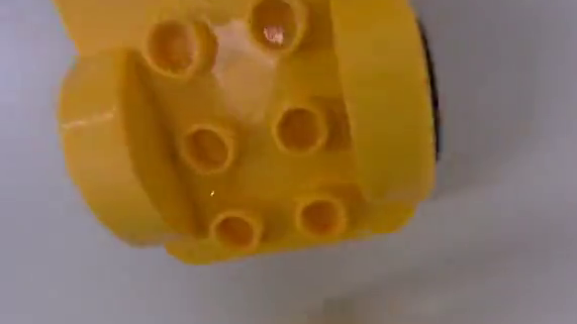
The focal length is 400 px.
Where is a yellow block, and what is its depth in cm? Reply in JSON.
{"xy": [246, 113], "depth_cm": 6.5}
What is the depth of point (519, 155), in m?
0.090
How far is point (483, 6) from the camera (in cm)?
7.7
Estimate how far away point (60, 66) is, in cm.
8.5
